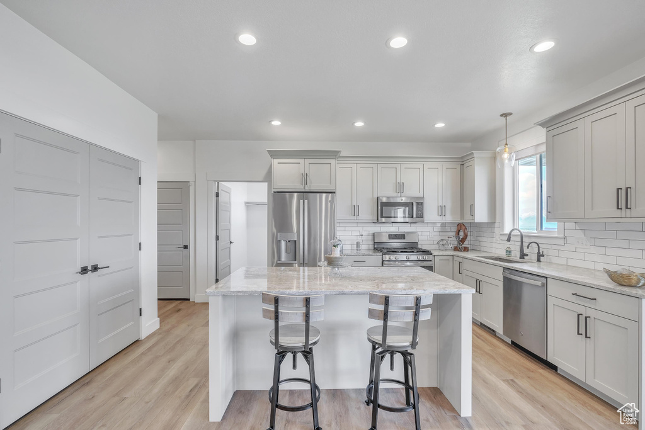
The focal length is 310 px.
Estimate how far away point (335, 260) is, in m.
2.419
